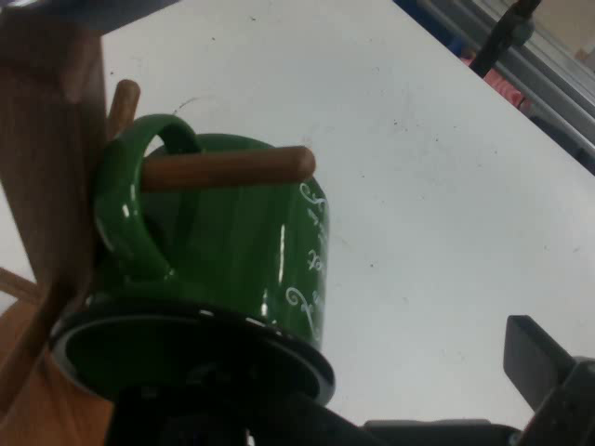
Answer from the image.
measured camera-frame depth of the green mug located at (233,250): 17 cm
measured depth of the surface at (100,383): 20 cm
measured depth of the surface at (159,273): 16 cm
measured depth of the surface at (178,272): 16 cm
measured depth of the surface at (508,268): 53 cm
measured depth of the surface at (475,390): 46 cm
